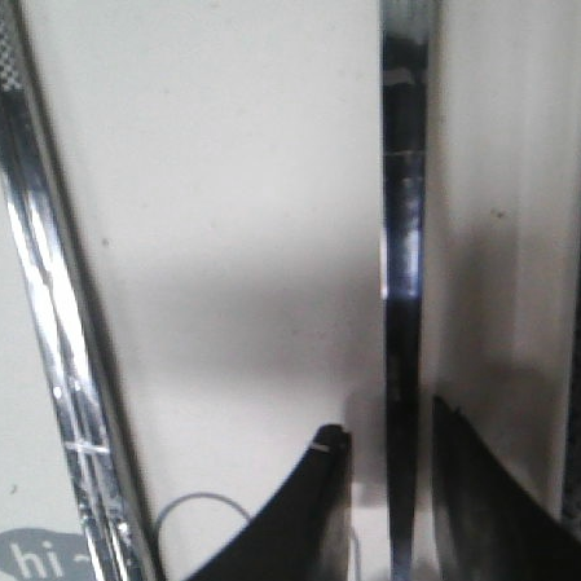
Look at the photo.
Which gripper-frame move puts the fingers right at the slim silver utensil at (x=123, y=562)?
left 6.2 centimeters, then down 3.7 centimeters, then forward 1.7 centimeters

